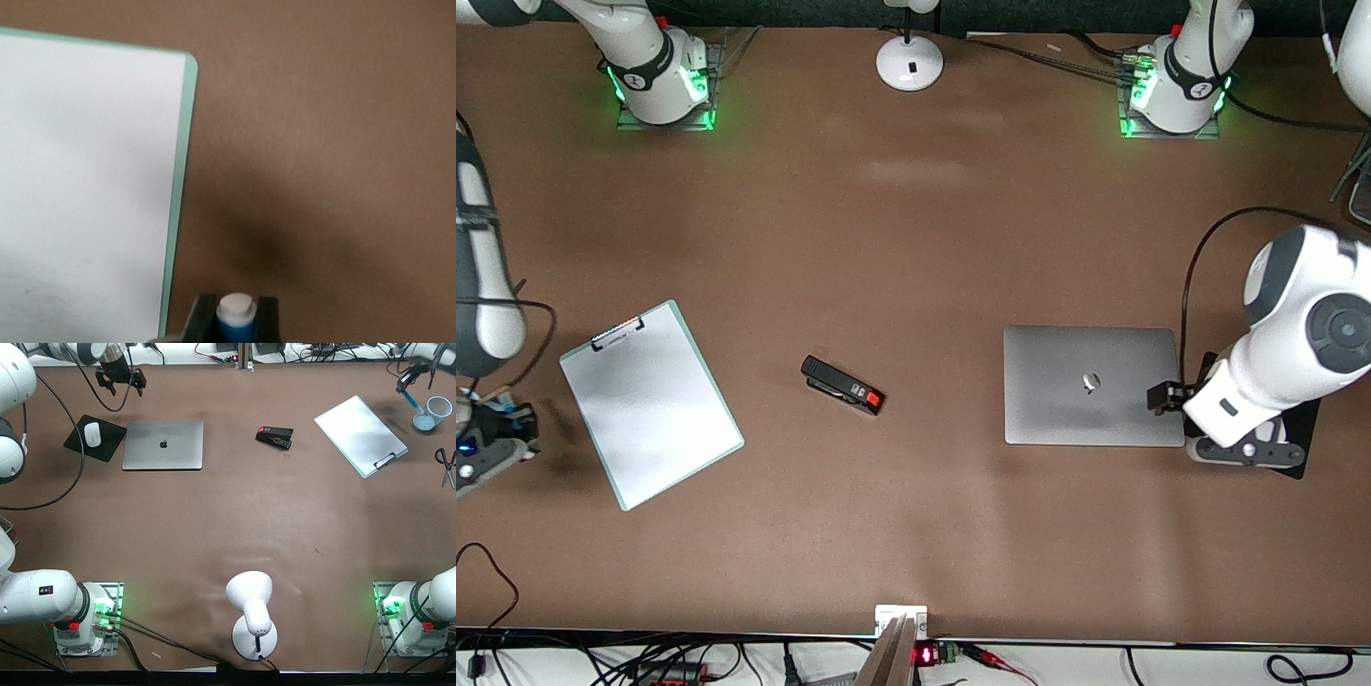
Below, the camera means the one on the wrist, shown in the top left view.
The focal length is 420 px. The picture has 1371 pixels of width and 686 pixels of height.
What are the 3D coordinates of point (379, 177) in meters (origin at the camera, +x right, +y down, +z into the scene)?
(0.102, 0.004, 0.277)

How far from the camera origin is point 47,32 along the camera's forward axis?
28.7cm

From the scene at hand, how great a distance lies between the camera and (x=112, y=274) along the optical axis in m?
0.291

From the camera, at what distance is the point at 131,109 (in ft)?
0.933

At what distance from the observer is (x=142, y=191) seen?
0.286 metres

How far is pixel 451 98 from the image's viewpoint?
10.68 inches

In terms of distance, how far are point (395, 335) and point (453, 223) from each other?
8.7cm

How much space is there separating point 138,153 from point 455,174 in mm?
213

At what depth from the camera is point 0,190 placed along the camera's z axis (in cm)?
29.3

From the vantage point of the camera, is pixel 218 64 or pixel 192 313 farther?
pixel 218 64

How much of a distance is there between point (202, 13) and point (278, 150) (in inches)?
4.05

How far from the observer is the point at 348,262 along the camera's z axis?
0.281 metres

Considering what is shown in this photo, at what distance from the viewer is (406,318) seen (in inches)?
11.03

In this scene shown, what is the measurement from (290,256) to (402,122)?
0.386ft

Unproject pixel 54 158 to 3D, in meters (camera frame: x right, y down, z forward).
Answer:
(-0.114, -0.009, 0.289)

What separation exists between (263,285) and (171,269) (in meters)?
0.063

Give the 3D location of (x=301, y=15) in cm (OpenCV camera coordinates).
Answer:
(4.9, -10.3, 27.5)

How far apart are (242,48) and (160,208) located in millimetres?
119

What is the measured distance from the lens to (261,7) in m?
0.277

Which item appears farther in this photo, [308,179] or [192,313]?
[308,179]

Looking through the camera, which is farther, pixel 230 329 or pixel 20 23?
pixel 20 23
